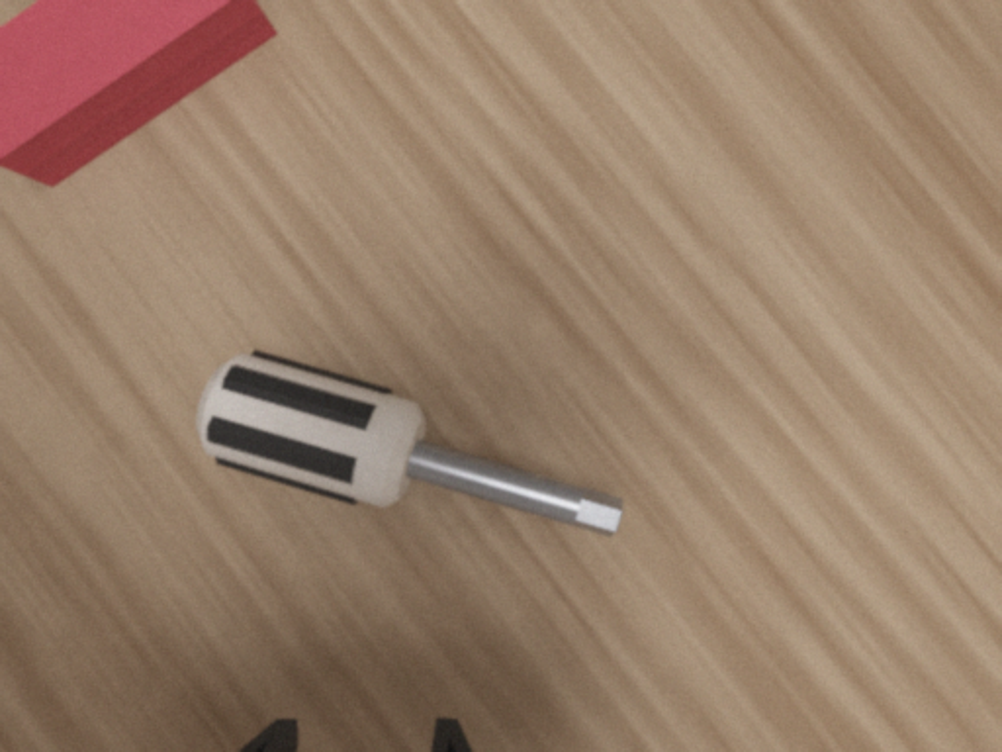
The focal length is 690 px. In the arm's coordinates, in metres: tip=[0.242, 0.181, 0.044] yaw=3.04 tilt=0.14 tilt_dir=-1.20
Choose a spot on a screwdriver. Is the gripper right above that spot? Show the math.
Screwdriver: at (363, 443)
Where the gripper would land: (431, 600)
Gap right in the image ≈ -0.011 m
Gap up in the image ≈ 0.043 m
Image right, in the arm's axes = (cos(yaw), sin(yaw)) = (cos(3.04), sin(3.04)) = (-0.995, 0.101)
Image up, in the arm's axes = (-sin(yaw), cos(yaw)) = (-0.101, -0.995)
Move = gap right · image right + gap up · image up = -0.011 · (-0.995, 0.101) + 0.043 · (-0.101, -0.995) = (0.007, -0.044) m
Goal = tip + move = (0.242, 0.181) + (0.007, -0.044) = (0.249, 0.137) m
Distance to move = √(0.007² + (-0.044)²) = 0.045 m
Lined up (within 0.02 m)? 0.045 ≥ 0.02, so no
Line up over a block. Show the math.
Block: at (108, 73)
Where the gripper would land: (431, 600)
Gap right in the image ≈ -0.074 m
Gap up in the image ≈ 0.130 m
Image right, in the arm's axes = (cos(yaw), sin(yaw)) = (cos(3.04), sin(3.04)) = (-0.995, 0.101)
Image up, in the arm's axes = (-sin(yaw), cos(yaw)) = (-0.101, -0.995)
Move = gap right · image right + gap up · image up = -0.074 · (-0.995, 0.101) + 0.130 · (-0.101, -0.995) = (0.060, -0.137) m
Goal = tip + move = (0.242, 0.181) + (0.060, -0.137) = (0.302, 0.044) m
Distance to move = √(0.060² + (-0.137)²) = 0.150 m
Lined up already (within 0.02 m)? 0.150 ≥ 0.02, so no
